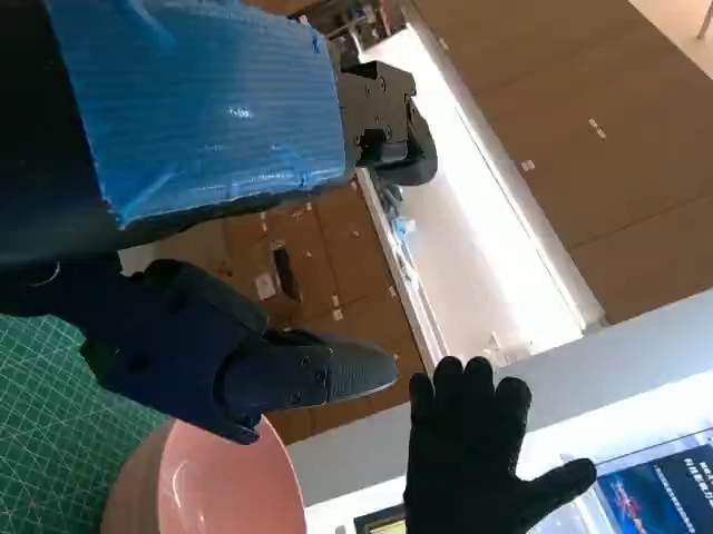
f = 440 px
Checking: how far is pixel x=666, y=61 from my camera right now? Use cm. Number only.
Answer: 191
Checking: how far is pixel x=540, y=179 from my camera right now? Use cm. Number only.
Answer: 186
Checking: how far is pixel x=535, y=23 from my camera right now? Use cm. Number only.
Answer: 230
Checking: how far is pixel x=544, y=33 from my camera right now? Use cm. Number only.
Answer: 225
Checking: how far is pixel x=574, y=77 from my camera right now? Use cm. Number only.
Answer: 205
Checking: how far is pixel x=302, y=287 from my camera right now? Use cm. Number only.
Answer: 206
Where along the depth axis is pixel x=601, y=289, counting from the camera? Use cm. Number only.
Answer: 156
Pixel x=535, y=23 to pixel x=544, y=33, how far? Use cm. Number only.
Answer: 11
